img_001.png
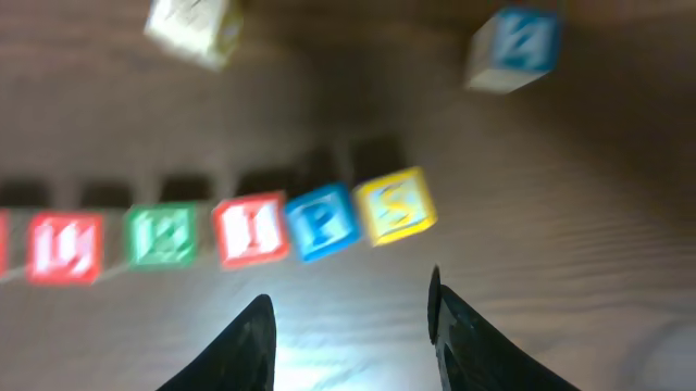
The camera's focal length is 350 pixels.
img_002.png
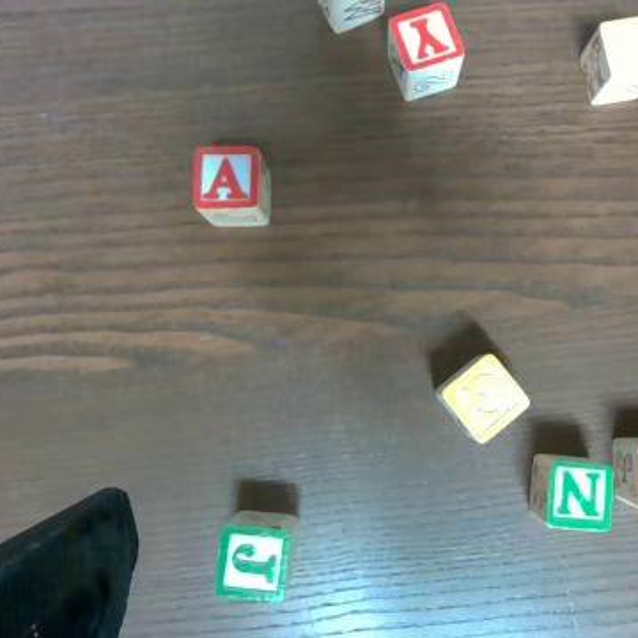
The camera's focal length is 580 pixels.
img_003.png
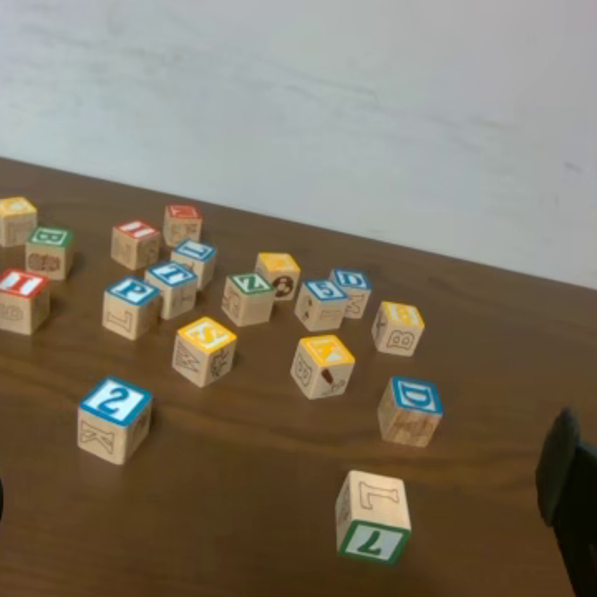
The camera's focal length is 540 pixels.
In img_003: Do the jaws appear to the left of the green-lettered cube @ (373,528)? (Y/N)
Y
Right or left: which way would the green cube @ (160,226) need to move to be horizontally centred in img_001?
right
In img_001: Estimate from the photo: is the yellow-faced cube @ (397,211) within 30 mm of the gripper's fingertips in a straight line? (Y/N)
N
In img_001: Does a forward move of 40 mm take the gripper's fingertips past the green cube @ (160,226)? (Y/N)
N
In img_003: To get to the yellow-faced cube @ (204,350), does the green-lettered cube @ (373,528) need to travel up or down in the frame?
up
